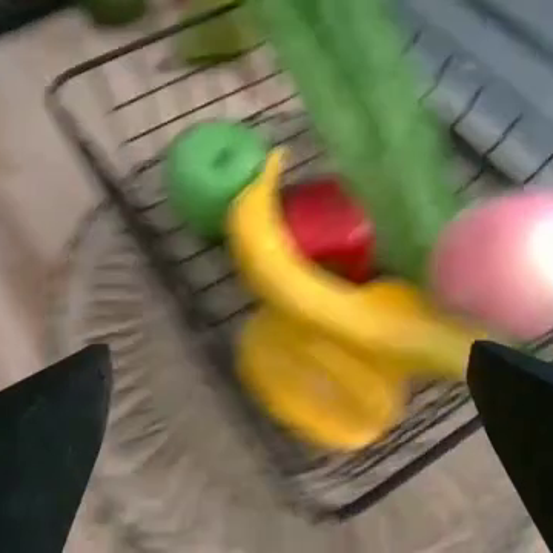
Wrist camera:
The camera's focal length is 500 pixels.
1. Which of these is nearer to the robot's fingertips: the basket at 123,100 or the green fruit at 218,151? Return JSON.
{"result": "green fruit"}
